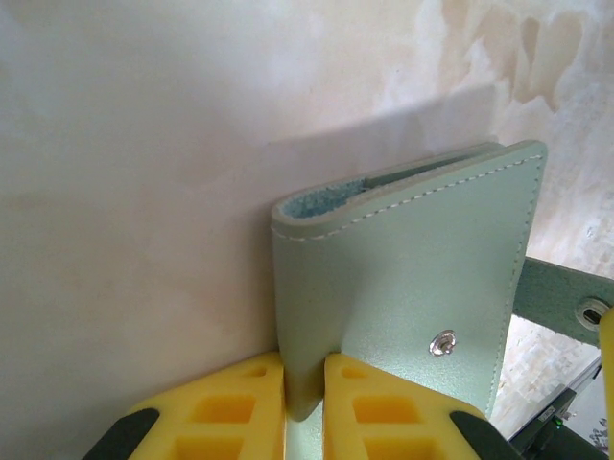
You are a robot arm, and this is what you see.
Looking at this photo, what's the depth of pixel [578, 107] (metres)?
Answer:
About 0.141 m
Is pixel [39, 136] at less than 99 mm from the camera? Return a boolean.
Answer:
True
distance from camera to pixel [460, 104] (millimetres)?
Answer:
About 95 mm
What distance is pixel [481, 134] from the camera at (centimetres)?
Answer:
About 10.7 cm
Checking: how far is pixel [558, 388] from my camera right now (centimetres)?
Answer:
About 42.9 cm
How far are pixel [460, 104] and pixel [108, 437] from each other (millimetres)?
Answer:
About 102 mm
